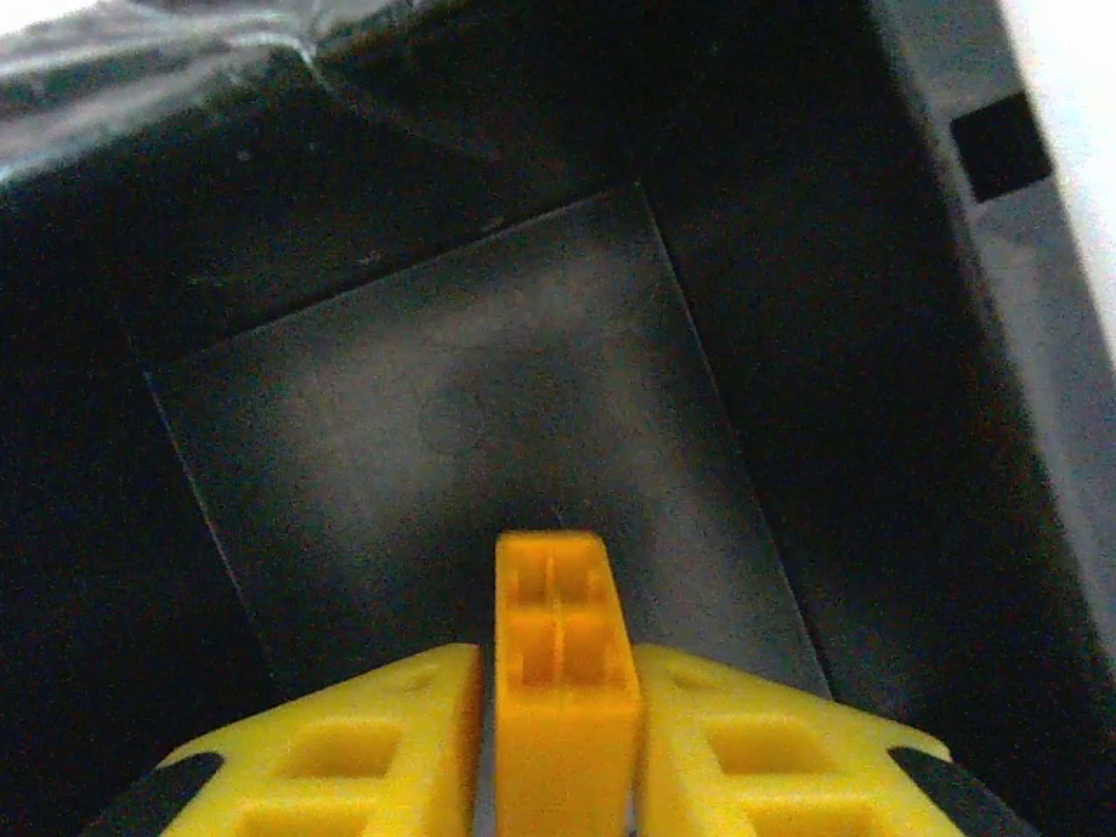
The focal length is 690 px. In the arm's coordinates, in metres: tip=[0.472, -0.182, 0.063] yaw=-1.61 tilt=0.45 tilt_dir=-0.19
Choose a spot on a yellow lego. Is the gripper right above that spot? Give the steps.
Yellow lego: pixel (567, 687)
Spot straight below the gripper: (553, 679)
Gap right in the picture ≈ 0.001 m
Gap up in the picture ≈ 0.006 m
Picture right, in the arm's axes = (cos(yaw), sin(yaw)) = (cos(-1.61), sin(-1.61)) = (-0.039, -0.999)
Picture up, in the arm's axes = (-sin(yaw), cos(yaw)) = (0.999, -0.039)
Move = gap right * picture right + gap up * picture up = 0.001 * (-0.039, -0.999) + 0.006 * (0.999, -0.039) = (0.006, -0.001) m
Target = tip + move = (0.472, -0.182) + (0.006, -0.001) = (0.478, -0.183) m
Length of the move = sqrt(0.006^2 + (-0.001)^2) = 0.006 m
Lined up (within 0.02 m)? 0.006 < 0.02, so yes
